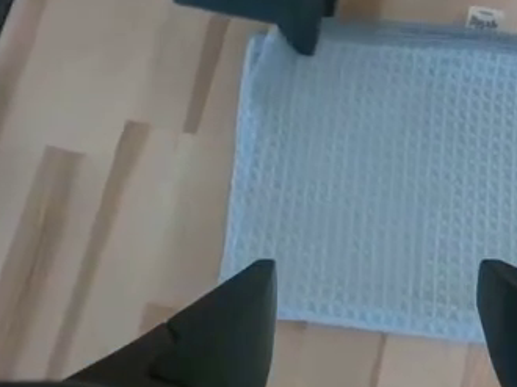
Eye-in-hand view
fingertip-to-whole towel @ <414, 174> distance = 7.6 inches
